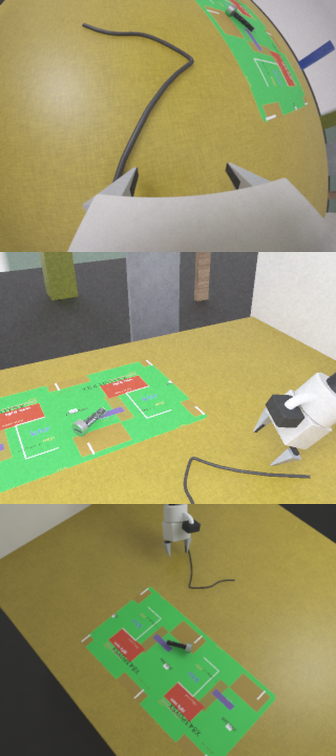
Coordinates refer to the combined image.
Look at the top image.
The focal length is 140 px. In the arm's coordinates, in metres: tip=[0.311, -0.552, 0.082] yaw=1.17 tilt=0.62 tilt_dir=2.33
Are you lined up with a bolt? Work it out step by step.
Bolt: at (233, 12)
Where the gripper would land if lowered straight down: (173, 169)
Offset right in the image: about 0.143 m
Offset up in the image: about 0.288 m
Image right, in the arm's axes = (cos(yaw), sin(yaw)) = (cos(1.17), sin(1.17)) = (0.390, 0.921)
Image up, in the arm's axes = (-sin(yaw), cos(yaw)) = (-0.921, 0.390)
Move = offset right * image right + offset up * image up = 0.143 * (0.390, 0.921) + 0.288 * (-0.921, 0.390) = (-0.209, 0.244) m
Goal = tip + move = (0.311, -0.552) + (-0.209, 0.244) = (0.102, -0.308) m
Distance to move = sqrt((-0.209)^2 + 0.244^2) = 0.321 m
Lined up (within 0.02 m)? 0.321 >= 0.02, so no
